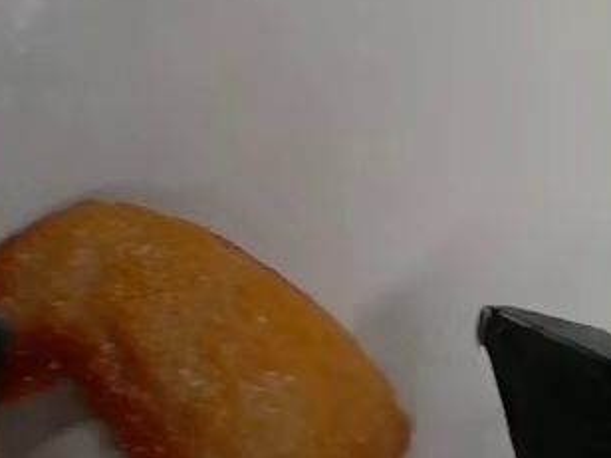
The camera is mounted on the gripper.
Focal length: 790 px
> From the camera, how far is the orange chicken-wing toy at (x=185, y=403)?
Somewhere near 0.097 metres.
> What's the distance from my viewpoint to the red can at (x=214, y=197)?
I can't find the red can in this picture.
